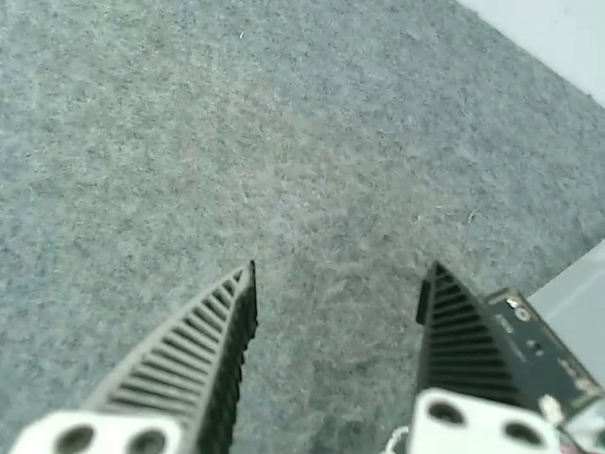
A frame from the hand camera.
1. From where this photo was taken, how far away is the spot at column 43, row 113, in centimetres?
22 centimetres
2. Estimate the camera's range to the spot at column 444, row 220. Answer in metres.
0.28 metres
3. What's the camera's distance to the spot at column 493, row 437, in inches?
3 inches
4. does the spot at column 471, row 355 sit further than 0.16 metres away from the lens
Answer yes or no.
no
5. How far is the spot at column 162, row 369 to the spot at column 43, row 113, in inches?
7 inches
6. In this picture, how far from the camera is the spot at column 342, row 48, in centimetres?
30 centimetres
